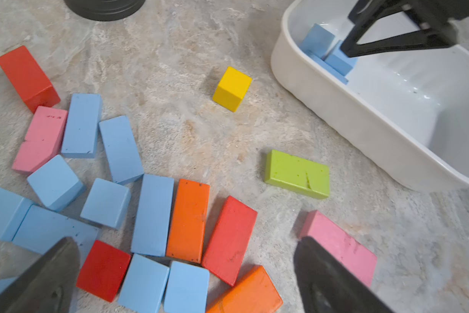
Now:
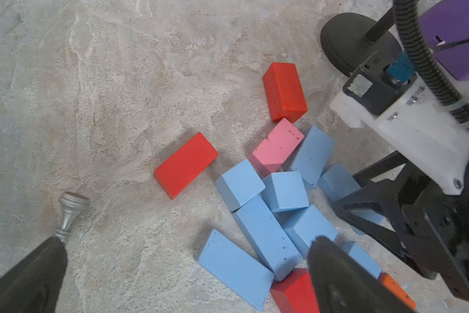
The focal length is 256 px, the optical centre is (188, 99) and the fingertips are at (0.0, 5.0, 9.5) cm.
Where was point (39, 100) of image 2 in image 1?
out of view
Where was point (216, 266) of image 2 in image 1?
out of view
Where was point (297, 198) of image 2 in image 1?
[63, 183]
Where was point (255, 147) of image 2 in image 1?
[14, 158]
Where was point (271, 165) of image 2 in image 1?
[37, 165]
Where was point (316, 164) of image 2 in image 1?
[87, 130]
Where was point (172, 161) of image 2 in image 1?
out of view
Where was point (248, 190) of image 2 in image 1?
[3, 216]
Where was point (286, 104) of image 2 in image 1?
[26, 93]
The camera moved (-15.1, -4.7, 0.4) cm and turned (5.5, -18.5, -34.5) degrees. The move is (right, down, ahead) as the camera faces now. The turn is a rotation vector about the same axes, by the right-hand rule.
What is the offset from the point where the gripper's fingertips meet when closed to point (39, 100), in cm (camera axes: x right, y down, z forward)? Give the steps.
Same point in image 1: out of view, so can't triangulate
Depth by eye: about 25.9 cm
Right of the camera = (x - centre x) * depth / focal length = (39 - 188) * 25.9 / 256 = -15.1 cm
Down from the camera = (y - centre y) * depth / focal length = (100 - 99) * 25.9 / 256 = 0.1 cm
Offset = (right, down, depth) - fingertips = (-15.1, 0.1, 25.9) - (0.0, 5.0, 9.5) = (-15.1, -4.9, 16.4) cm
Between the fingers? no
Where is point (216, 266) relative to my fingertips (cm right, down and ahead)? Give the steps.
Same point in image 1: out of view, so can't triangulate
Depth by eye: about 20.2 cm
Right of the camera: about 2.3 cm
Down from the camera: about 12.3 cm
Offset = (right, down, depth) - fingertips = (2.3, 12.3, 20.2) - (0.0, 5.0, 9.5) = (2.3, 7.3, 10.7) cm
Between the fingers? no
